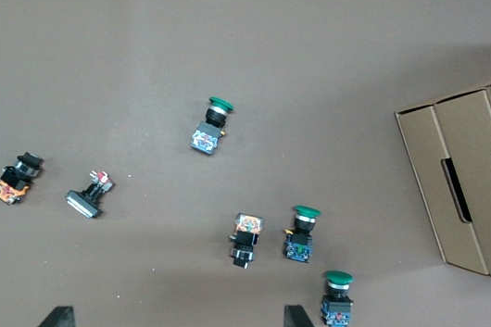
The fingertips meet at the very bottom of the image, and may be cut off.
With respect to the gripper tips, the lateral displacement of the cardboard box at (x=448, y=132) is 31.5 cm to the right.
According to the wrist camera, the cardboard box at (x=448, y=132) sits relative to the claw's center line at 9.7 cm up.
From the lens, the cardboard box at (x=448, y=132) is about 43.7 cm away.
